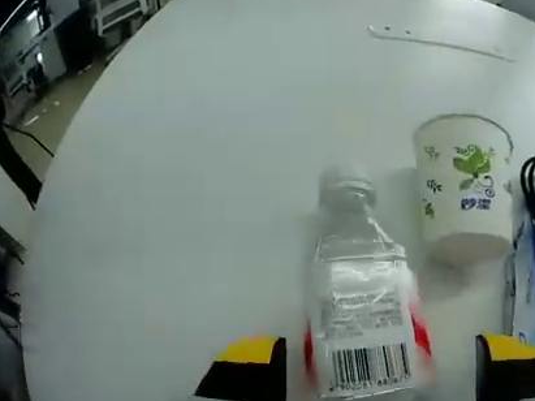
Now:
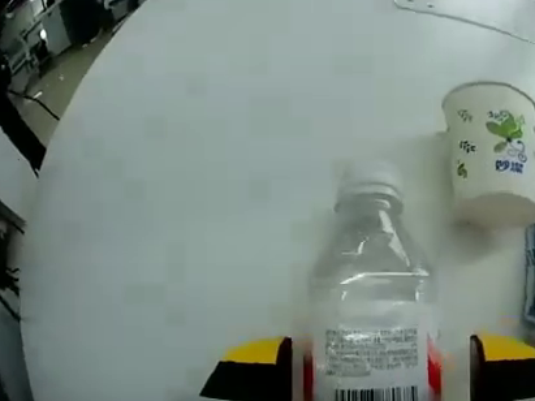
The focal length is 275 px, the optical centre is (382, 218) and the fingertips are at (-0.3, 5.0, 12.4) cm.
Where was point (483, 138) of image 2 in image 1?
[449, 176]
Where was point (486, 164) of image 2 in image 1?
[452, 203]
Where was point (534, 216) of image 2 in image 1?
[510, 248]
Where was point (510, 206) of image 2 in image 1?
[479, 244]
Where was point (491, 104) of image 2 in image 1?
[458, 139]
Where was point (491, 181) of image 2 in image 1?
[457, 221]
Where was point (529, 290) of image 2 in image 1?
[507, 324]
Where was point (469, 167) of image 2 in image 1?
[435, 207]
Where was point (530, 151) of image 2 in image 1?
[500, 184]
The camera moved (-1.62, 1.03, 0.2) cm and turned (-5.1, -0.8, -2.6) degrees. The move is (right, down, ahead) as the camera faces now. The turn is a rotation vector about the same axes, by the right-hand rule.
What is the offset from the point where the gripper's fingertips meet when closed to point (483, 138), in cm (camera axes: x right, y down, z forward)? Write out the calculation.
Match in image 1: (449, 176)
Lens distortion: too large to triangulate
Depth by eye ≈ 14.3 cm
Right of the camera ≈ 5.7 cm
Down from the camera ≈ -4.5 cm
From the fingertips = (right, down, depth) - fingertips = (5.7, -4.5, 14.3) - (-0.3, 5.0, 12.4) = (6.0, -9.5, 1.9) cm
Would the fingertips close on that exact spot? no
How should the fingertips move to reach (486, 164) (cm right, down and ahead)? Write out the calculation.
Match in image 1: (452, 203)
Lens distortion: too large to triangulate
Depth by eye ≈ 13.9 cm
Right of the camera ≈ 5.6 cm
Down from the camera ≈ -2.9 cm
From the fingertips = (right, down, depth) - fingertips = (5.6, -2.9, 13.9) - (-0.3, 5.0, 12.4) = (5.9, -7.9, 1.5) cm
Would the fingertips close on that exact spot? no
